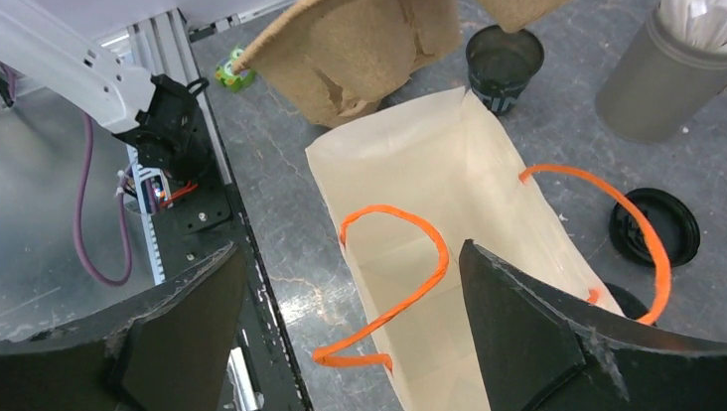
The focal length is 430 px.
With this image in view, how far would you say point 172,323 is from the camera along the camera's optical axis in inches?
3.49

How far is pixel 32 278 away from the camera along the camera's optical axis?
544 millimetres

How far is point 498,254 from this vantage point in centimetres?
34.2

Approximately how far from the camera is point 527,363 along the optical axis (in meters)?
0.091

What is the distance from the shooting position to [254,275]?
1.705ft

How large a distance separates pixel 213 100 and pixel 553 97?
0.482 metres

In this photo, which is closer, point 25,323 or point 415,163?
point 415,163

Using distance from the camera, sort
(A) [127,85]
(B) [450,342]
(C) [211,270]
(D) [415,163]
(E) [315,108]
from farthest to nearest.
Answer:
1. (B) [450,342]
2. (A) [127,85]
3. (D) [415,163]
4. (E) [315,108]
5. (C) [211,270]

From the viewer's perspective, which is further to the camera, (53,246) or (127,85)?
(53,246)

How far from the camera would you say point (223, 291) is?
122 mm

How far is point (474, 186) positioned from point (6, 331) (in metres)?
0.584

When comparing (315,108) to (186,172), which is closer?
(315,108)

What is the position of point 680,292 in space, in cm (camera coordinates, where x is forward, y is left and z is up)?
(46.8, -34.5, -9.4)

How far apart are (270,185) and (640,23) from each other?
571 millimetres

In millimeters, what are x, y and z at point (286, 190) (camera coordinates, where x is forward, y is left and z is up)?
(562, 101, 20)

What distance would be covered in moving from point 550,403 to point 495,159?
0.719 feet

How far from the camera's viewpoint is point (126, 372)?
0.071 metres

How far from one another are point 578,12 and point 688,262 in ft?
1.257

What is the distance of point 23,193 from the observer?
23.51 inches

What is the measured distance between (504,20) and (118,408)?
12.9cm

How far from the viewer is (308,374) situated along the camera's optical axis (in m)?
0.471

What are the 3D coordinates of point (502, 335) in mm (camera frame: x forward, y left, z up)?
(106, -34, -32)

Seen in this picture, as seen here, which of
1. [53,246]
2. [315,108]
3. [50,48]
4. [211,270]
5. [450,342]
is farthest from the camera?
[53,246]
